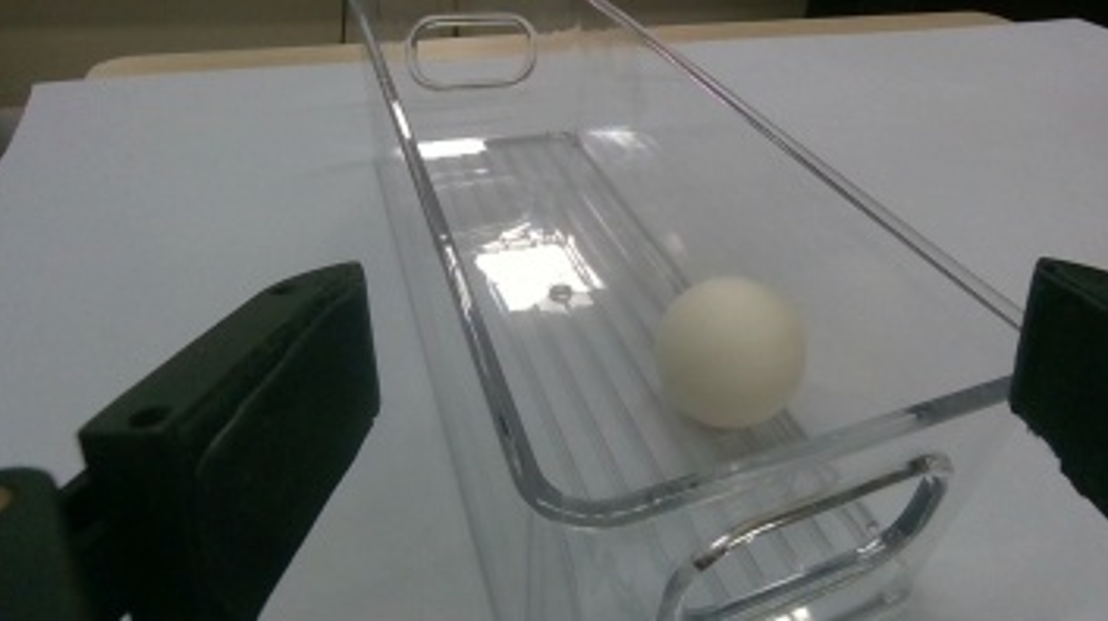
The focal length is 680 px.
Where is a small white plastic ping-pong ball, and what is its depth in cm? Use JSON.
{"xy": [732, 330], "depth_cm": 17.4}
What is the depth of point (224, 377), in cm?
6.2
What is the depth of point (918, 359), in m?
0.157
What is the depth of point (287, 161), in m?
0.304
